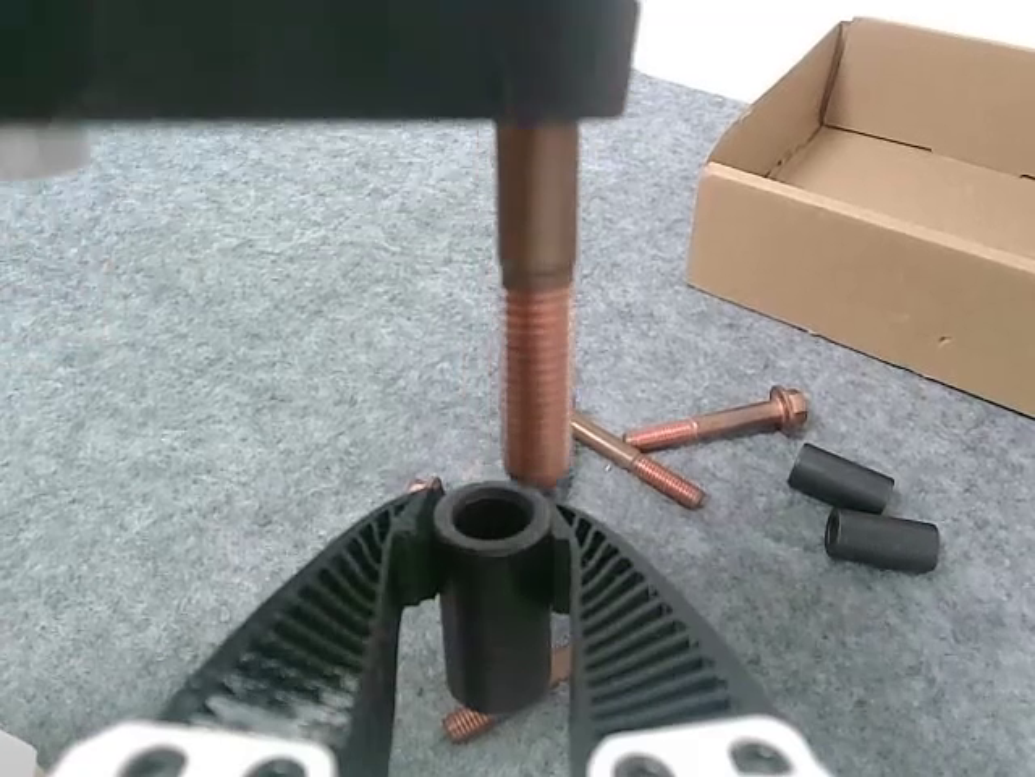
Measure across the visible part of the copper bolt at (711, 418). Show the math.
Physical size ≈ 6.3 cm
Edges: (650, 426), (806, 406)
Size in the image = sqrt((806 - 650)^2 + (426 - 406)^2) = 157 px
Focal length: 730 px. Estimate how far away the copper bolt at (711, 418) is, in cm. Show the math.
Depth = focal length * physical size / size in the image = 730 * 6.3 / 157 = 29.3 cm
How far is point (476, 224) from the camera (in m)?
0.410
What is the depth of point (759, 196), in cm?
31.2
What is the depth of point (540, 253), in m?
0.097
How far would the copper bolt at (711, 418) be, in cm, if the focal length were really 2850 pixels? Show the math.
Depth = focal length * physical size / size in the image = 2850 * 6.3 / 157 = 114.4 cm
